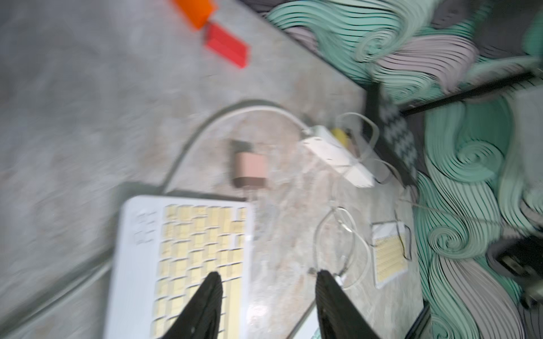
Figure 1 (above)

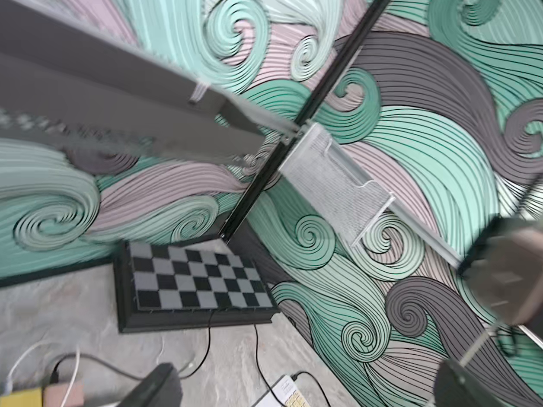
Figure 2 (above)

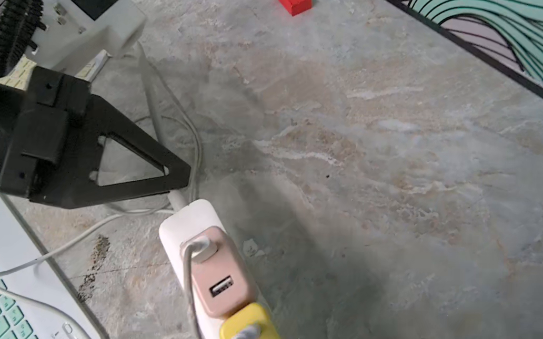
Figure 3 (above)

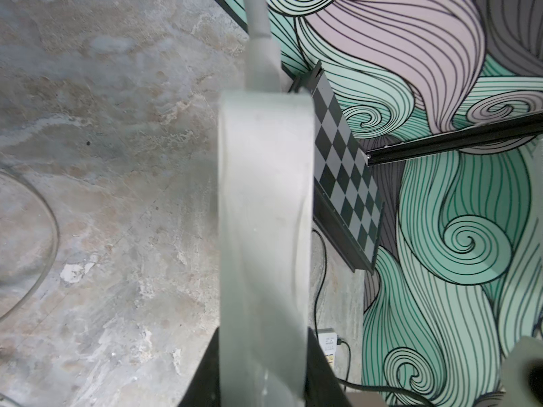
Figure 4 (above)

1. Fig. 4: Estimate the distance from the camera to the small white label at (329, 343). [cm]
41.2 centimetres
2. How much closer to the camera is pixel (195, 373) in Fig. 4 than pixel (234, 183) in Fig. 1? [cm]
19.2 centimetres
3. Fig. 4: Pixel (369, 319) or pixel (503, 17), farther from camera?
pixel (369, 319)
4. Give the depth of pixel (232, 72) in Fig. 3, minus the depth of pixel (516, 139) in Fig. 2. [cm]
-17.6 centimetres
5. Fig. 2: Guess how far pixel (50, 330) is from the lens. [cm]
48.0 centimetres
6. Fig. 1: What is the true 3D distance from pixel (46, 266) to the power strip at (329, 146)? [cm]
37.3 centimetres
